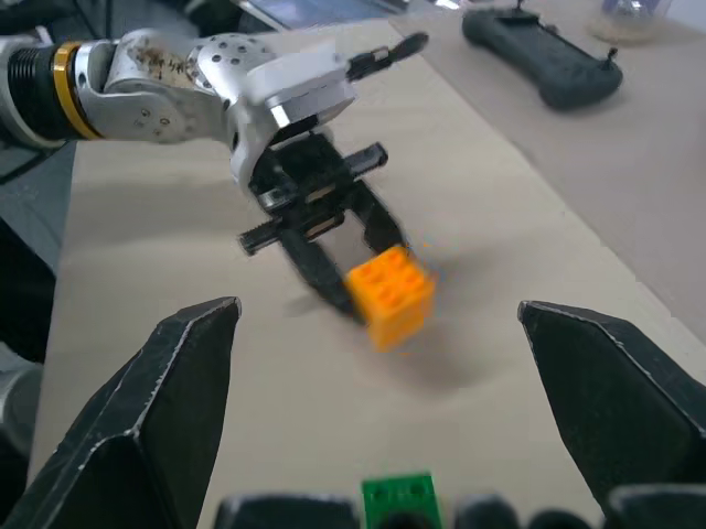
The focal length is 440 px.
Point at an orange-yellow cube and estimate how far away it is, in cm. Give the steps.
Location: (391, 289)
Opposite edges: (362, 313), (428, 277)
Size in pixels = sqrt((428 - 362)**2 + (313 - 277)**2) = 75 px
Physical size ~ 3.8 cm
Distance from the camera = focal length * physical size / size in pixels = 440 * 3.8 / 75 = 22.3 cm
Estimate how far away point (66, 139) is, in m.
0.304
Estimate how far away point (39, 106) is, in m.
0.277
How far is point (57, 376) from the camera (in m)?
0.248
